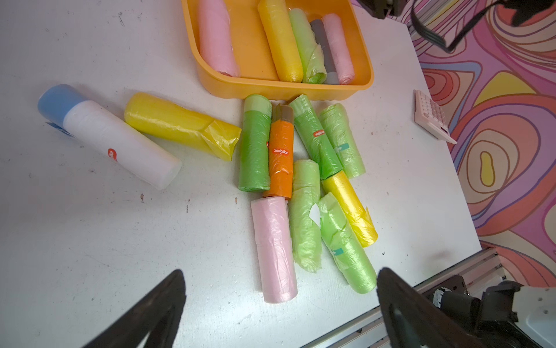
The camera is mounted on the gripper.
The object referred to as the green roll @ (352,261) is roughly 0.157 m long.
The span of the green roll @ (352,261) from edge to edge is 0.047 m.
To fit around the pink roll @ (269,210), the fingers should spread 0.048 m.
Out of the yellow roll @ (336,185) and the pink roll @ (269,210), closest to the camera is the pink roll.
